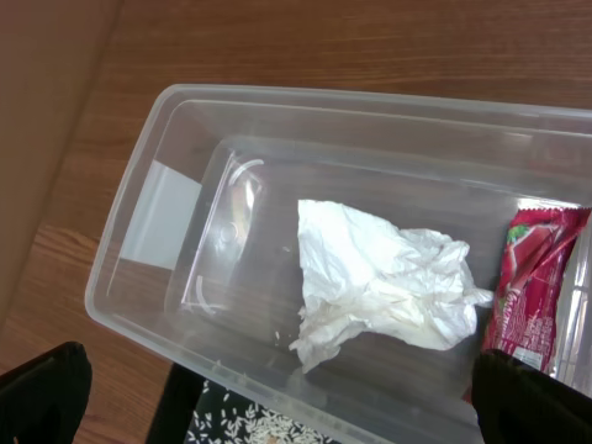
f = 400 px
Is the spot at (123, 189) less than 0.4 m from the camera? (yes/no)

Yes

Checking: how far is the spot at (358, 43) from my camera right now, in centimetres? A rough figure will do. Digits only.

38

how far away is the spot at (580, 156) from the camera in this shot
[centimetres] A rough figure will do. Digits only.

22

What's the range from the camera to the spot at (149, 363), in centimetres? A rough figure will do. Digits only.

38

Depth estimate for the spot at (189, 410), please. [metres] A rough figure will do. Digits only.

0.34

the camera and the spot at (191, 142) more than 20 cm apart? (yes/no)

Yes

